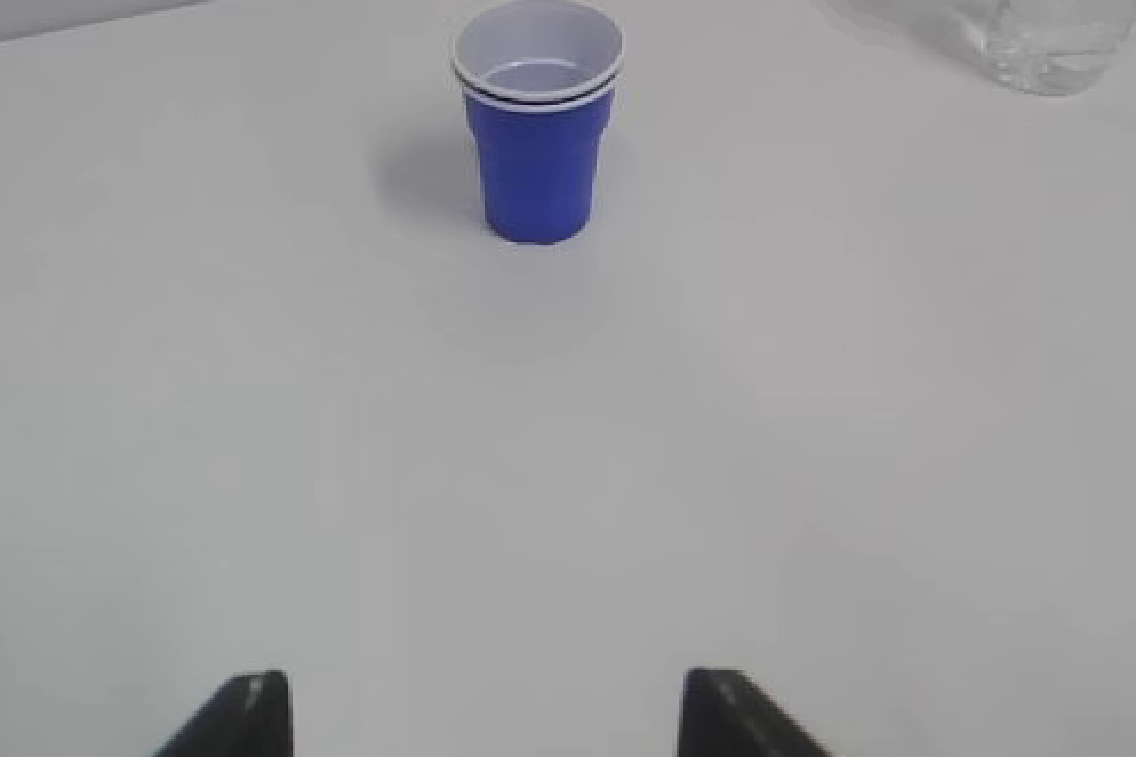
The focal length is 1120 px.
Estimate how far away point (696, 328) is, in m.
0.48
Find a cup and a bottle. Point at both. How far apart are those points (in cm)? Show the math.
Cup: pixel (536, 60), depth ≈ 50.6 cm
Bottle: pixel (1068, 3), depth ≈ 53.9 cm
Offset in the image plane ≈ 25.8 cm
Depth offset = 53.9 - 50.6 = 3.3 cm
Distance = √(offset in the image plane² + depth offset²) = √(25.8² + 3.3²) = 26.0 cm
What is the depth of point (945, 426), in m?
0.44
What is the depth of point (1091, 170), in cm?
53.1
